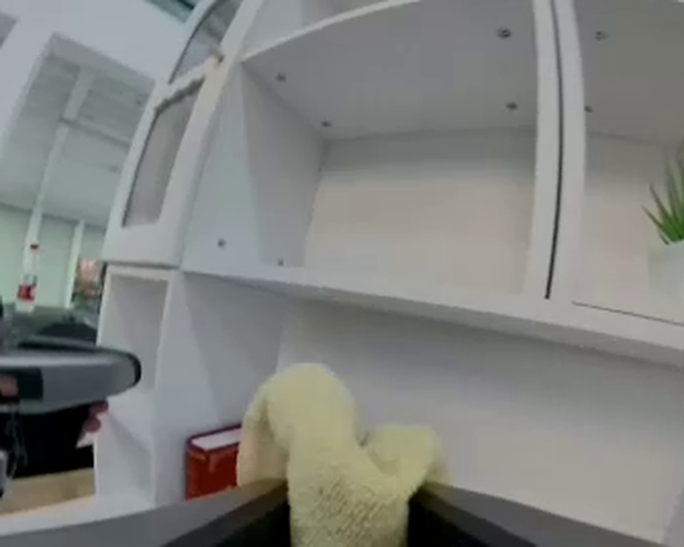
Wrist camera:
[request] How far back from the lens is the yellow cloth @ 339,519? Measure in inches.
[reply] 2.5
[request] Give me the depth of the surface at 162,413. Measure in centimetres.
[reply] 35.7
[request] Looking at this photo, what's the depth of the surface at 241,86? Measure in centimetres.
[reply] 43.1
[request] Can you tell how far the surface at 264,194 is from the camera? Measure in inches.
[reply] 19.6
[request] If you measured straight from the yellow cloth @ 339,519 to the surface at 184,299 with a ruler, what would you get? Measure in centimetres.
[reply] 38.8
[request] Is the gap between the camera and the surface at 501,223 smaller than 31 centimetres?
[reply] Nope.
